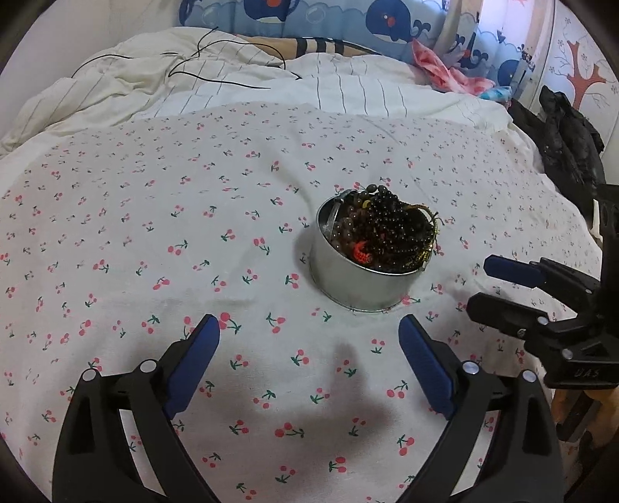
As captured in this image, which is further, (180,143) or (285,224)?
(180,143)

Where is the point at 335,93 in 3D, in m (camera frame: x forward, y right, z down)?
(0.441, 0.061, -0.351)

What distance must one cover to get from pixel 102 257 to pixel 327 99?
19.27 inches

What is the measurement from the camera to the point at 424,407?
0.414 feet

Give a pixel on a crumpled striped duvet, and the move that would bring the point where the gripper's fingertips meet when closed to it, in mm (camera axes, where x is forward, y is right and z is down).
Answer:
(193,77), offset (311, -296, -487)

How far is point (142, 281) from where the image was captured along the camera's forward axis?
155 mm

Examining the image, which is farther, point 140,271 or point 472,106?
point 472,106

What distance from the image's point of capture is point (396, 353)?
0.15 meters

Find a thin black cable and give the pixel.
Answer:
[221,81]

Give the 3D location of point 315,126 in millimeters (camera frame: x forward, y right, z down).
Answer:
(346, 13, -202)

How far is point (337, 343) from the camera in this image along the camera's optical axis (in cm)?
15.6

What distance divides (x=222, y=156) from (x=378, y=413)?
1.033 feet

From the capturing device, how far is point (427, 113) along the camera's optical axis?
1.591 feet

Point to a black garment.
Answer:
(560, 135)

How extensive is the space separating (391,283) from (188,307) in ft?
0.46

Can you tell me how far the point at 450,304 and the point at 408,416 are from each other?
11.2 centimetres

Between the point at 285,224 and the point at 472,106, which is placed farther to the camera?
the point at 472,106

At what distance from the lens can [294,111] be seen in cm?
37.4

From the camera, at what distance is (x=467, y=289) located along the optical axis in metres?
0.20

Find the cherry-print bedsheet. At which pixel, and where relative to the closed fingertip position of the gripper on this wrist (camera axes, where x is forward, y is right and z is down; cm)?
(154, 231), offset (5.1, -13.7, -5.3)

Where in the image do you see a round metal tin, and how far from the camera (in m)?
(356, 280), 0.159 m

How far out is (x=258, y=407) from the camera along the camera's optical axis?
0.411ft
